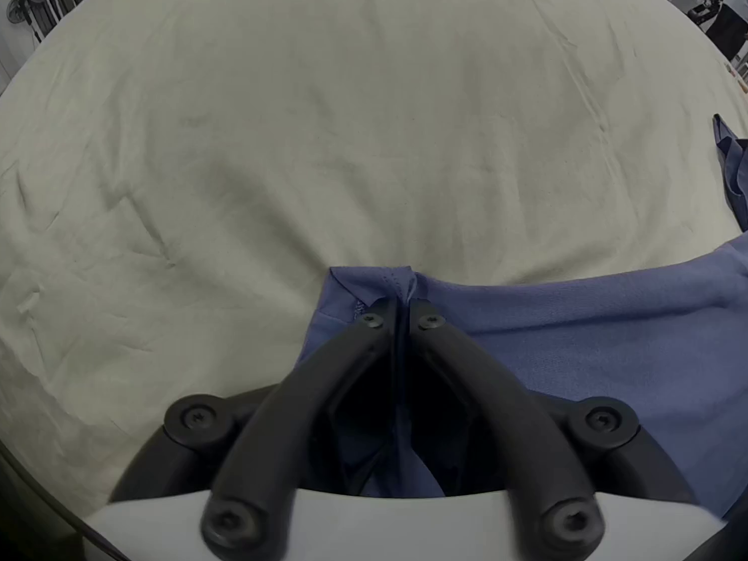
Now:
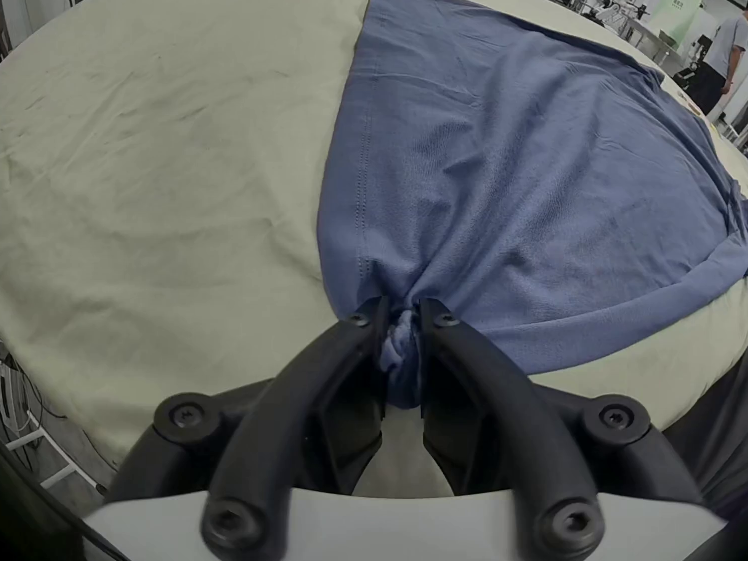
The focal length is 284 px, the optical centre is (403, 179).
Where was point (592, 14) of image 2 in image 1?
out of view
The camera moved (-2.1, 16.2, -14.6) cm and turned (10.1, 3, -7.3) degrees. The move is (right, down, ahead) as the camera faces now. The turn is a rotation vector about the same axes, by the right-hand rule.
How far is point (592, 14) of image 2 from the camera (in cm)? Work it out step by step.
In image 1: out of view, so can't triangulate
Depth by eye ≈ 361.6 cm
